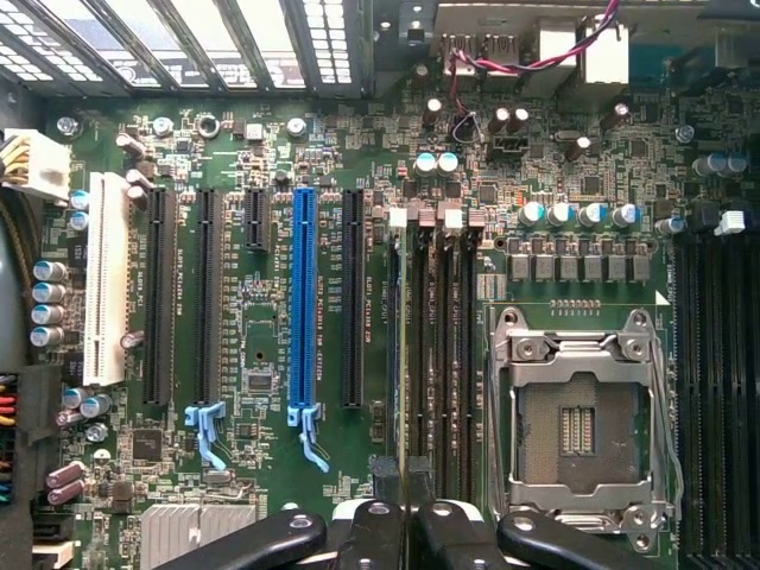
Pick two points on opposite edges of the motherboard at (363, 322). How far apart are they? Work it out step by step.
Actual span ≈ 27.2 cm
Endpoints: (39, 324), (676, 321)
Span in the image = √((676 − 39)² + (324 − 321)²) = 637 px
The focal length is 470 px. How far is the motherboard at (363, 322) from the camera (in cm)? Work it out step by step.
Distance from the camera = focal length × actual span / span in the image = 470 × 27.2 / 637 = 20.1 cm
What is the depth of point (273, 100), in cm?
20.6
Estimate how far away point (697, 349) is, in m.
0.201
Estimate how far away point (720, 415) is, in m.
0.199
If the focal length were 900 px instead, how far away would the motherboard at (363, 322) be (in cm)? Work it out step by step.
Distance from the camera = focal length × actual span / span in the image = 900 × 27.2 / 637 = 38.4 cm
